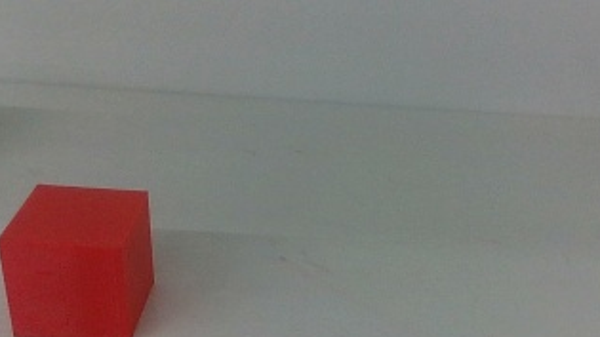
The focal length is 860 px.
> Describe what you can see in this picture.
A red cube sits at the lower left on a mostly empty, pale surface, with a pale background behind it.
> Quick check: how far is point (x=591, y=136) from the red cube at (x=79, y=263)? No need to be exact. Say it as you would aloud.
Three hundred ninety-nine millimetres.
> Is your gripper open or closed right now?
Can't tell, it's not in view.
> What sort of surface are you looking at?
It is a plain, pale white or grey surface with a few faint marks.
> How far back from the lens is the red cube at (x=79, y=263)? No need to be exact. Say it as you would aloud.
Three hundred sixty-three millimetres.
